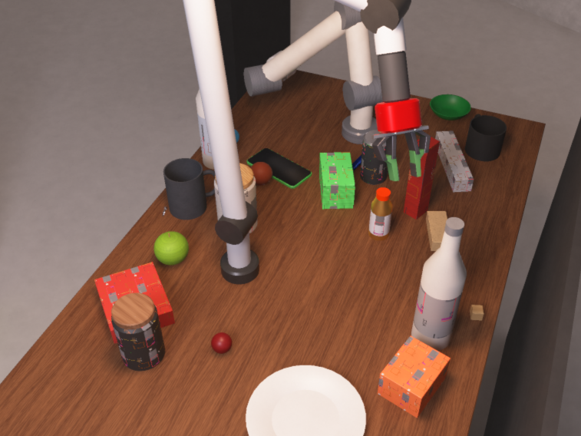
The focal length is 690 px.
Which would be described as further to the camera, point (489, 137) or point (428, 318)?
point (489, 137)

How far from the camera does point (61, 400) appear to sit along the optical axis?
1.252 metres

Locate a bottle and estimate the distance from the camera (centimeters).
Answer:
(381,215), 149.3 centimeters

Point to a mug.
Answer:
[483,143]

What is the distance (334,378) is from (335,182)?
0.489 m

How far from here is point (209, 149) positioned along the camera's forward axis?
169.2 cm

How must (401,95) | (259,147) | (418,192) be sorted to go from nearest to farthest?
(401,95)
(418,192)
(259,147)

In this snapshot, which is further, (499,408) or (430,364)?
(499,408)

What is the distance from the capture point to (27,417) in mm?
1228

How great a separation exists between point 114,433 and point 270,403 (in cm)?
27.4

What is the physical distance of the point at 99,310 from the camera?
140.3 centimetres

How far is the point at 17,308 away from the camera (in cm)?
259.0

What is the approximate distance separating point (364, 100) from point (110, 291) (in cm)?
77.3

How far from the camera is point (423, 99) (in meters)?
1.959

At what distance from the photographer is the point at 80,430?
1208 millimetres

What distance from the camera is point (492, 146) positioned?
5.647 ft

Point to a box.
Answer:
(436, 228)

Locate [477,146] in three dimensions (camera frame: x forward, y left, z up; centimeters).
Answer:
(173.2, -46.8, 17.8)

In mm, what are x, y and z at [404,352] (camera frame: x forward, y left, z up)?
(1247, -204, -242)

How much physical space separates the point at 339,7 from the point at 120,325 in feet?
3.025
